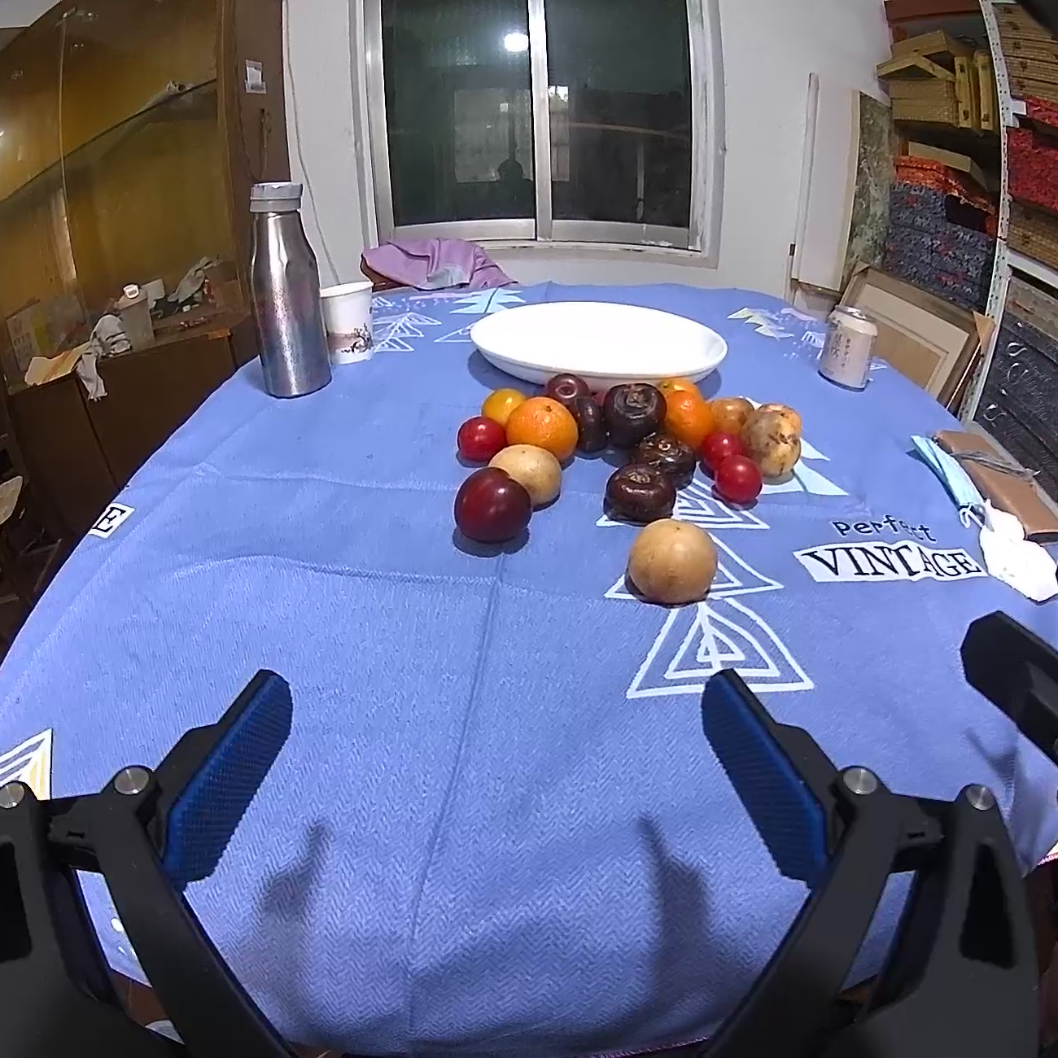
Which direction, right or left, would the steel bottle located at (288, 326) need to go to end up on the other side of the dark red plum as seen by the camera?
right
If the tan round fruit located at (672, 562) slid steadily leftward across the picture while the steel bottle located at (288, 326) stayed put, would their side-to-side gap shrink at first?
yes
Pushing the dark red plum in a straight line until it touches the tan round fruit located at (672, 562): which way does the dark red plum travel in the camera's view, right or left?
right
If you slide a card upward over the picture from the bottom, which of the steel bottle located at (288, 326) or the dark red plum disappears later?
the steel bottle
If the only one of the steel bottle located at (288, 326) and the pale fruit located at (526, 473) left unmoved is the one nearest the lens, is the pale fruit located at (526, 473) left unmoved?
yes
